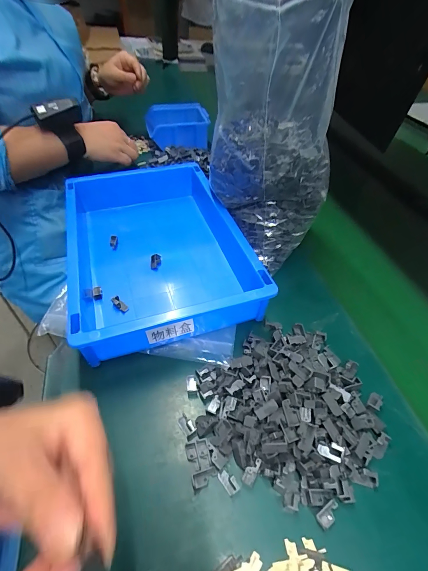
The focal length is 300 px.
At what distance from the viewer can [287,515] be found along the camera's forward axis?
0.238m

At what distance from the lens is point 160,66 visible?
1169mm

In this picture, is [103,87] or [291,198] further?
[103,87]

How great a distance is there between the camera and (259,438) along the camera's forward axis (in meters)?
0.254

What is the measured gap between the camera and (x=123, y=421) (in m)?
0.289

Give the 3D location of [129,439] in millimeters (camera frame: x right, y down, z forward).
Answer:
(-79, 144, 277)

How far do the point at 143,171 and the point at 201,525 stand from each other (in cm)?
45.4

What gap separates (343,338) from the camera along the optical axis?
346 millimetres

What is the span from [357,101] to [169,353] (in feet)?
1.900

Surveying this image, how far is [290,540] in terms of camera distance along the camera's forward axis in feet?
0.744

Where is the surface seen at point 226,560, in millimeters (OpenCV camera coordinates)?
(9, 202, 218)

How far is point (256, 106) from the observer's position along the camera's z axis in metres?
0.404

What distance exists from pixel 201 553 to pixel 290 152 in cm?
38.4

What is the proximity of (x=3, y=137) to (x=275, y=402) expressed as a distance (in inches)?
20.47

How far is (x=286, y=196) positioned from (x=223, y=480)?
1.026 feet

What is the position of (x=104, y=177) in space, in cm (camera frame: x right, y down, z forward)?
(-17.3, -16.9, 46.6)

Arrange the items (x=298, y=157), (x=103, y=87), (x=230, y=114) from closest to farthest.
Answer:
1. (x=298, y=157)
2. (x=230, y=114)
3. (x=103, y=87)

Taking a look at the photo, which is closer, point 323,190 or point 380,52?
point 323,190

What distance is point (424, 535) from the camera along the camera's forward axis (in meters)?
0.232

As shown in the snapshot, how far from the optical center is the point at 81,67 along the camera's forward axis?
66.1cm

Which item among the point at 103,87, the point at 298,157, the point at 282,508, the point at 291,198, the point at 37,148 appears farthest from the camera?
the point at 103,87

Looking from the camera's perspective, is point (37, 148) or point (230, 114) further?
point (37, 148)

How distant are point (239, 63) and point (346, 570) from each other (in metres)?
0.523
